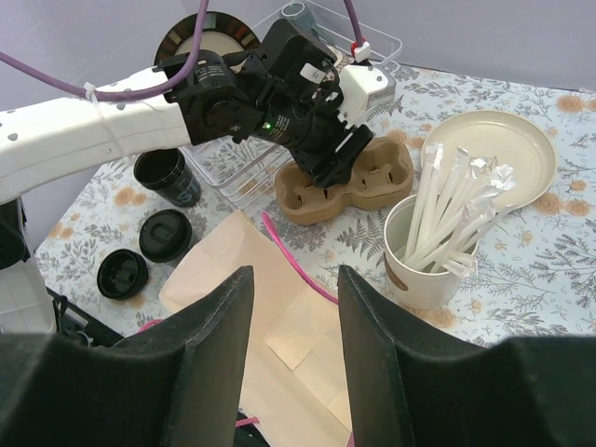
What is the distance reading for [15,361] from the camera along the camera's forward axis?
3.2cm

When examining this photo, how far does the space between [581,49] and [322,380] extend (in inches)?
25.81

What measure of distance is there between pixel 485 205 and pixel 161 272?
1.766ft

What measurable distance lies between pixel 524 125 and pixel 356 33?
36.4 cm

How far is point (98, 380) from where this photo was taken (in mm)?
41

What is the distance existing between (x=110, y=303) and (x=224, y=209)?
0.872ft

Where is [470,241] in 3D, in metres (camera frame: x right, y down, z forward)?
(0.185, 0.015, 0.392)

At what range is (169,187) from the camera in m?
0.628

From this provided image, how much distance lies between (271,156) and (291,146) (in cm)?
28.7

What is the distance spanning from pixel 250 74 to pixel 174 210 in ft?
0.964

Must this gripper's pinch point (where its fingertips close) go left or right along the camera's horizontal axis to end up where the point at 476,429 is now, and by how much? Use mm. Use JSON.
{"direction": "right", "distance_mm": 22}

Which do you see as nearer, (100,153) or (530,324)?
(100,153)

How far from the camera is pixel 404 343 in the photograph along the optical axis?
74mm

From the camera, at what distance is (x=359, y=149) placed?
46.4 cm

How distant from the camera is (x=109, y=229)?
73.6 cm

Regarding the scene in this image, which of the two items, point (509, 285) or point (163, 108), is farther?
point (509, 285)

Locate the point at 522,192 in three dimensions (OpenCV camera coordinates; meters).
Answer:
(0.345, -0.054, 0.557)

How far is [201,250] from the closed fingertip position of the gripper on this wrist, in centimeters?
22.0

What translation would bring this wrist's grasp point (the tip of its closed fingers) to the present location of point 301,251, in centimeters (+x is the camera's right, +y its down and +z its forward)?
(0.6, 2.1, 46.3)

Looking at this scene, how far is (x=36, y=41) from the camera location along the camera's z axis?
0.680 m

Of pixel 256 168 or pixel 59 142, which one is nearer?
pixel 59 142

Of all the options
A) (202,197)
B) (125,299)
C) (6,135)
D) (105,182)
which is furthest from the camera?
(105,182)

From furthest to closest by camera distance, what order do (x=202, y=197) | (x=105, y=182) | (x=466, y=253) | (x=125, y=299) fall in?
(x=105, y=182) → (x=202, y=197) → (x=125, y=299) → (x=466, y=253)

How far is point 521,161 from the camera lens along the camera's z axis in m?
0.580

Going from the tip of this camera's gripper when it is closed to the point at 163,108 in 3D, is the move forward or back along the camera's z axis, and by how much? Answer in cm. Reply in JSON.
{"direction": "forward", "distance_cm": 17.2}

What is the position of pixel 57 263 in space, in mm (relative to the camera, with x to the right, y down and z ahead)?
(-486, 72, 731)

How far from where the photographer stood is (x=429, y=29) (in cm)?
66.8
